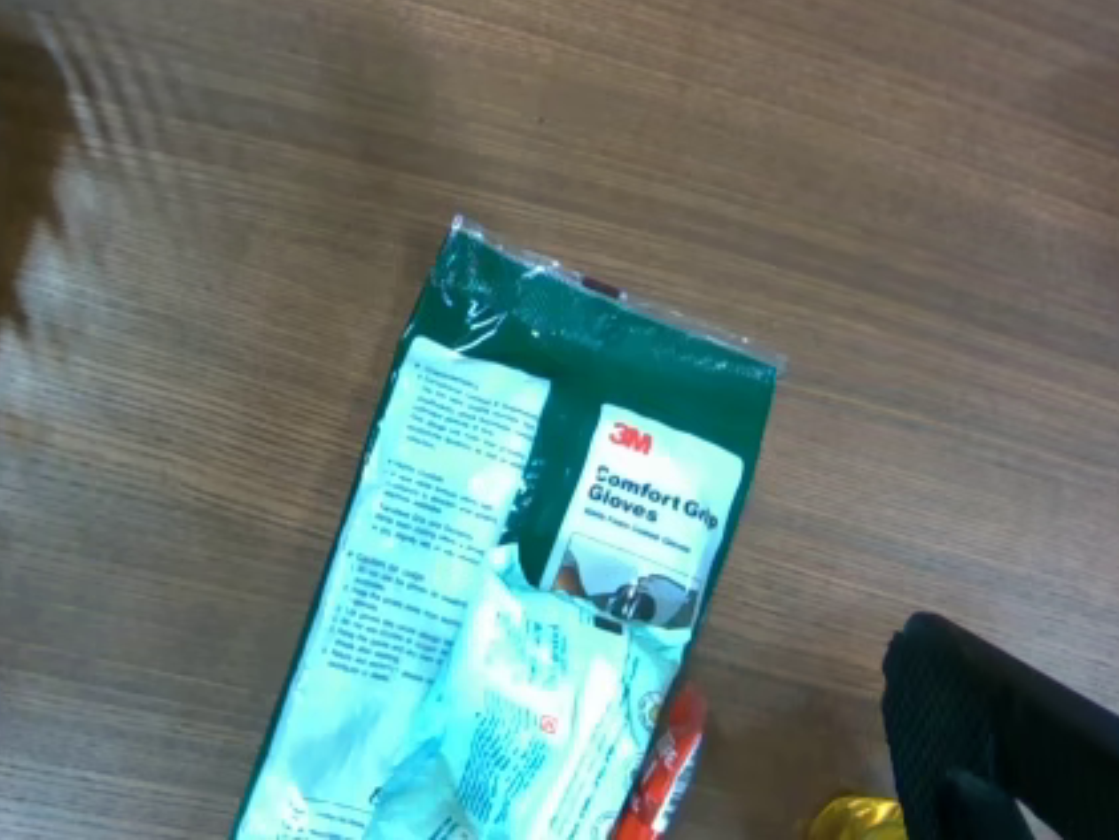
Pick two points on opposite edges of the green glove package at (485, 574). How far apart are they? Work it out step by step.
Actual size ≈ 12.4 cm
Edge pixels: (343, 526), (686, 642)
Apparent size = √((686 - 343)² + (642 - 526)²) = 362 px
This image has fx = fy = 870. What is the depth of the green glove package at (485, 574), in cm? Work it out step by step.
Depth = focal length · actual size / apparent size = 870 · 12.4 / 362 = 29.8 cm
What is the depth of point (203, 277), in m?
0.308
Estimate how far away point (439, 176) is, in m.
0.325
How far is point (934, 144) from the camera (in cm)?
35.5
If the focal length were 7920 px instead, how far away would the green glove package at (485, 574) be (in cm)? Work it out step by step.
Depth = focal length · actual size / apparent size = 7920 · 12.4 / 362 = 271.3 cm
